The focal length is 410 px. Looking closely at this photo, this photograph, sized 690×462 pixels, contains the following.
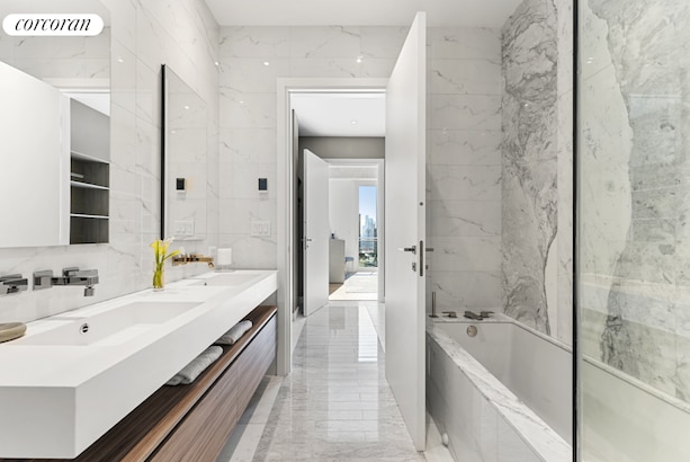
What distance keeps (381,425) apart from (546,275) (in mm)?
1255

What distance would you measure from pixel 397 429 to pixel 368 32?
2.61 m

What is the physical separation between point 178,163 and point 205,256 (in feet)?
2.16

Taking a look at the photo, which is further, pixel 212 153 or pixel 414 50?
pixel 212 153

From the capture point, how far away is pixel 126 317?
150cm

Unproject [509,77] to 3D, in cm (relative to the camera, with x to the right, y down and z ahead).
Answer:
(111, -104, 276)

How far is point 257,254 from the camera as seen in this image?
9.80ft

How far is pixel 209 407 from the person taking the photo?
4.71 feet

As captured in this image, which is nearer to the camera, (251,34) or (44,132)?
(44,132)

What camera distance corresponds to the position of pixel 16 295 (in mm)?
1159

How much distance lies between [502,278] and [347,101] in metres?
2.76

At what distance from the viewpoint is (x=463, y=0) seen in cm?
261

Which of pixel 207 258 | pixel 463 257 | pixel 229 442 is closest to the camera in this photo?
pixel 229 442

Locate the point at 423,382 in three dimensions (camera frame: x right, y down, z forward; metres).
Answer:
(0.38, 0.73, 1.97)

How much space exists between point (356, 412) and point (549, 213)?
158 centimetres

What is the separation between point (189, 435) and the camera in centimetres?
124

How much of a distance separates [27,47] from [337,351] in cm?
302

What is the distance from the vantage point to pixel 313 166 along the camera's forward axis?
17.7 ft

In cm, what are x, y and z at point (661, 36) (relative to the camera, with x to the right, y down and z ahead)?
(68, -42, 89)

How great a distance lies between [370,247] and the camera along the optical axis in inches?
387

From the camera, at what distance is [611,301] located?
2.64 feet

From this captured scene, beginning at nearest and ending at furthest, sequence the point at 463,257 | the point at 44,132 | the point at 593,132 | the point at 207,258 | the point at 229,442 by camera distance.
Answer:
the point at 593,132, the point at 44,132, the point at 229,442, the point at 207,258, the point at 463,257
